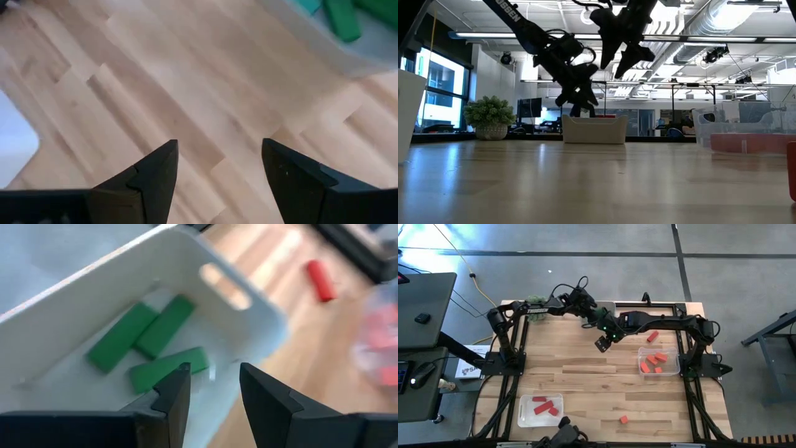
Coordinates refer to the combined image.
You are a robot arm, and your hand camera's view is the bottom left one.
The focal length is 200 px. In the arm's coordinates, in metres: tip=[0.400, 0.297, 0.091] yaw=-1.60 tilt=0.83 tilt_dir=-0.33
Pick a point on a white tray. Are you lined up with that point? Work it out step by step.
White tray: at (81, 292)
Going straight down, the gripper lands at: (179, 399)
Gap right in the image ≈ -0.086 m
Gap up in the image ≈ 0.059 m
Image right, in the arm's axes = (cos(yaw), sin(yaw)) = (cos(-1.60), sin(-1.60)) = (-0.029, -1.000)
Image up, in the arm's axes = (-sin(yaw), cos(yaw)) = (1.000, -0.029)
Move = gap right × image right + gap up × image up = -0.086 × (-0.029, -1.000) + 0.059 × (1.000, -0.029) = (0.061, 0.084) m
New position = tip + move = (0.400, 0.297) + (0.061, 0.084) = (0.461, 0.381) m
Length of the move = √(0.061² + 0.084²) = 0.104 m
Lined up (within 0.02 m)? 0.104 ≥ 0.02, so no
